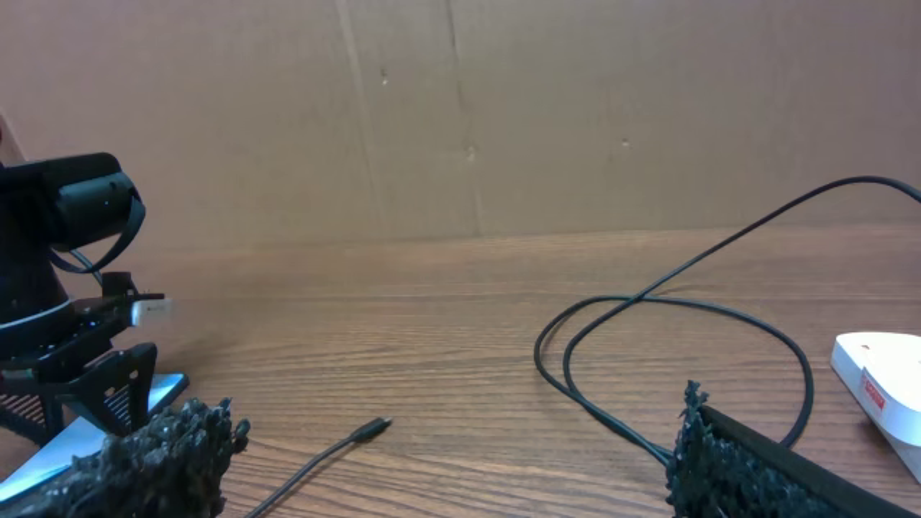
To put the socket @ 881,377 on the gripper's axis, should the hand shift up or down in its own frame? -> Down.
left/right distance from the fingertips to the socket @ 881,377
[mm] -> 241 mm to the right.
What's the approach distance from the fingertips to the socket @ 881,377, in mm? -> 141 mm.
